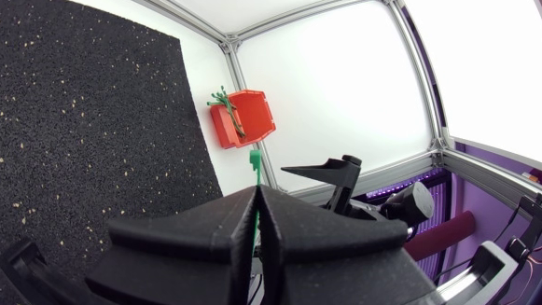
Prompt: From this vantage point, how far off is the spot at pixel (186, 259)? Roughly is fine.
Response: 4 centimetres

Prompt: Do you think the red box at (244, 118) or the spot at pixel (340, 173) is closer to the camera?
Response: the spot at pixel (340, 173)

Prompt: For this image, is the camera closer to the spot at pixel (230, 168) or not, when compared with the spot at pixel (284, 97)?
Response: yes

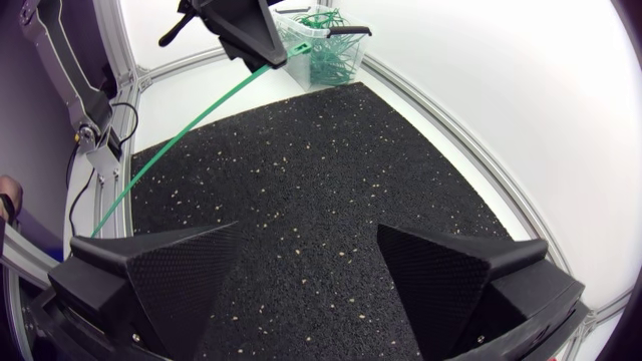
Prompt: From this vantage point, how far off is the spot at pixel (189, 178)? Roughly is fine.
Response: 35 centimetres

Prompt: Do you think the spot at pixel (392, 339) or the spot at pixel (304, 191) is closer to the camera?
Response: the spot at pixel (392, 339)

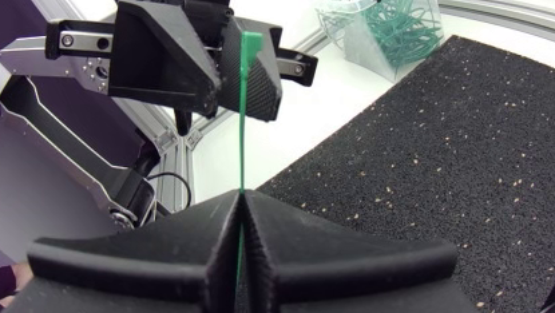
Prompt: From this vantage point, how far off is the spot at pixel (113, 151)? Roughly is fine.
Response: 221 centimetres

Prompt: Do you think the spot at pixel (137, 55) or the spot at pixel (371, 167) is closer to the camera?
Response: the spot at pixel (137, 55)

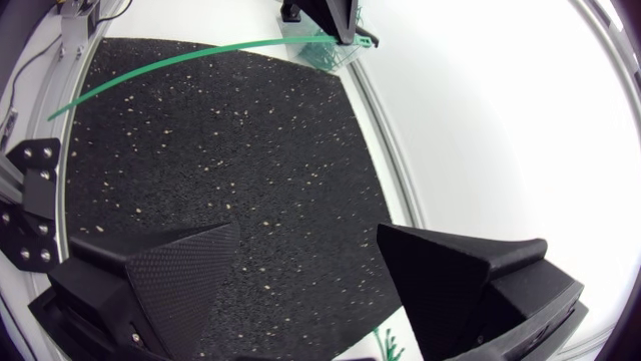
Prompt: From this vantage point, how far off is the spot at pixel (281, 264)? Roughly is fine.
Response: 30 centimetres

